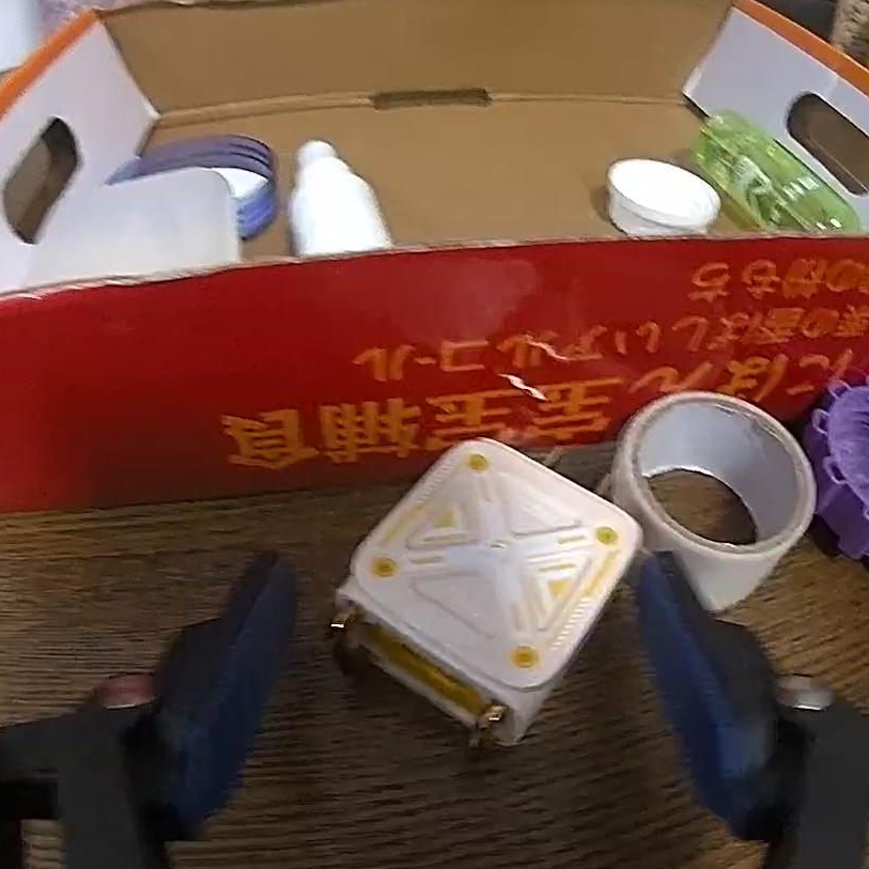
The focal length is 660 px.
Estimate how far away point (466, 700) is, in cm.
10.2
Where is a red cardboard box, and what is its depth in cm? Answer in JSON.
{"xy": [127, 375], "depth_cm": 10.9}
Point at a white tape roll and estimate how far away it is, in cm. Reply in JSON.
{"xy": [715, 498], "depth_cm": 15.5}
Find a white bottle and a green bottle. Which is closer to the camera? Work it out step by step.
White bottle: at (336, 199), depth ≈ 18.9 cm
Green bottle: at (774, 172), depth ≈ 22.1 cm
Comparison: 18.9 < 22.1
Closer: white bottle
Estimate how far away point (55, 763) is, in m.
0.058
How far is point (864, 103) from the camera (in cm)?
21.2
